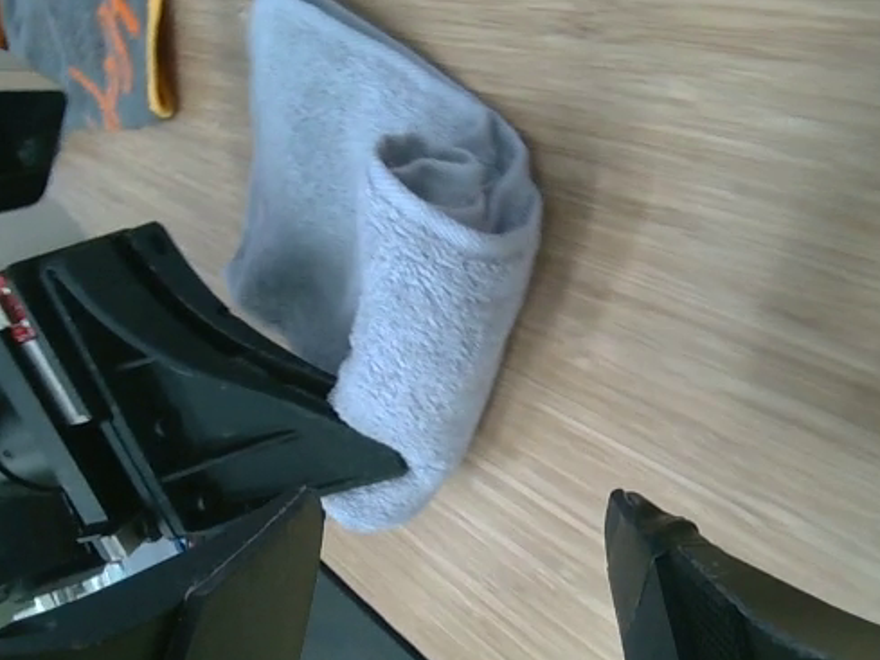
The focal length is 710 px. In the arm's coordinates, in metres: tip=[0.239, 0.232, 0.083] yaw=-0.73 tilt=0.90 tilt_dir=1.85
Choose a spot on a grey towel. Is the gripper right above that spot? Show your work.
Grey towel: at (389, 245)
Spot straight below the gripper: (653, 410)
Error right in the picture ≈ -0.061 m
Error up in the picture ≈ 0.041 m
Picture right, in the arm's axes = (cos(yaw), sin(yaw)) = (cos(-0.73), sin(-0.73)) = (0.745, -0.667)
Picture up, in the arm's axes = (-sin(yaw), cos(yaw)) = (0.667, 0.745)
Move = error right × picture right + error up × picture up = -0.061 × (0.745, -0.667) + 0.041 × (0.667, 0.745) = (-0.018, 0.071) m
New position = tip + move = (0.239, 0.232) + (-0.018, 0.071) = (0.221, 0.303) m
Length of the move = √((-0.018)² + 0.071²) = 0.073 m
Lined up (within 0.02 m)? 0.073 ≥ 0.02, so no
